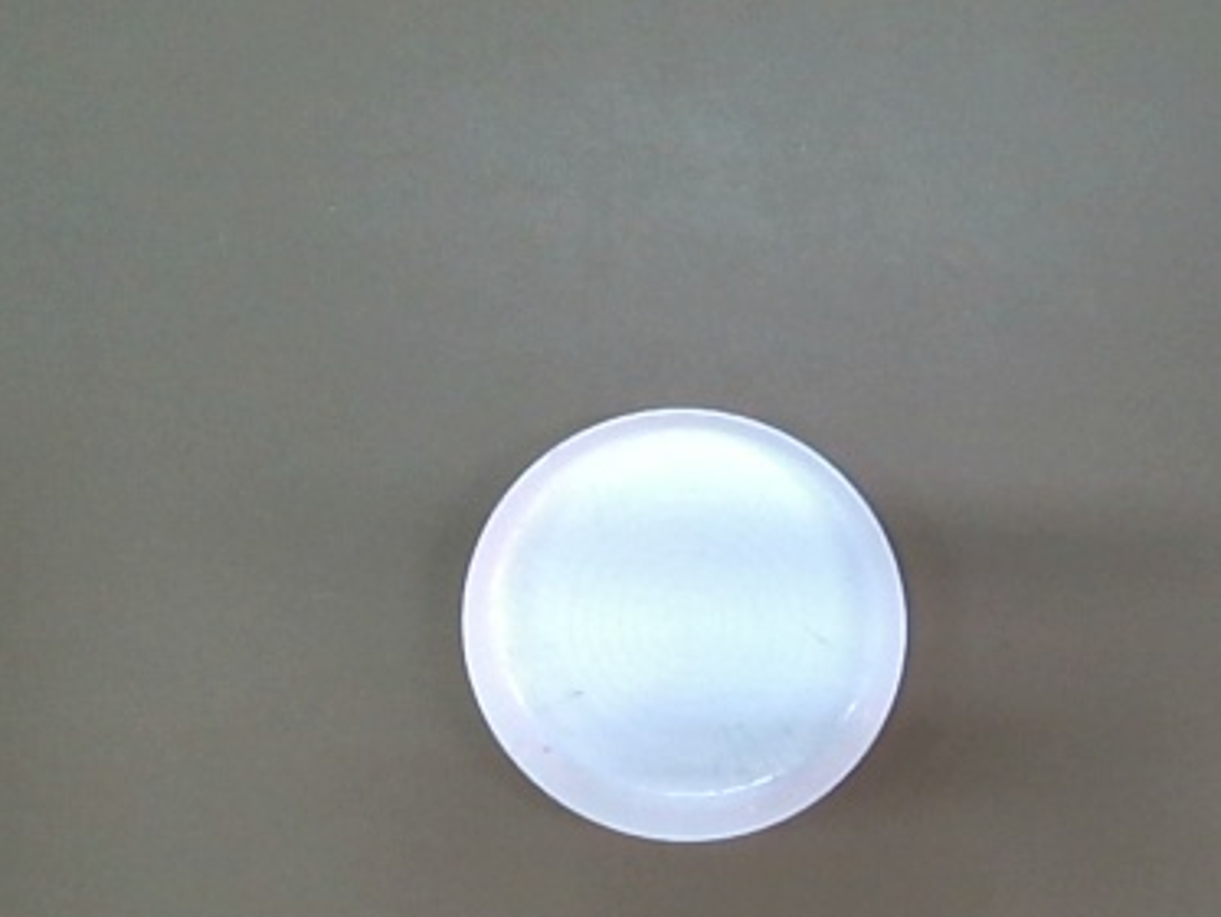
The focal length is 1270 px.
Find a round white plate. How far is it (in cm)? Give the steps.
Position in the image: (682, 623)
Edges: (463, 625), (905, 625)
Apparent size = 905 - 463 = 442 px
True size: about 18.5 cm
Distance from the camera = focal length * true size / apparent size = 1270 * 18.5 / 442 = 53.2 cm
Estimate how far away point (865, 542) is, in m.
0.529
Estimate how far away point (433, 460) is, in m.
0.537
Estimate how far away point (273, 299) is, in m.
0.526
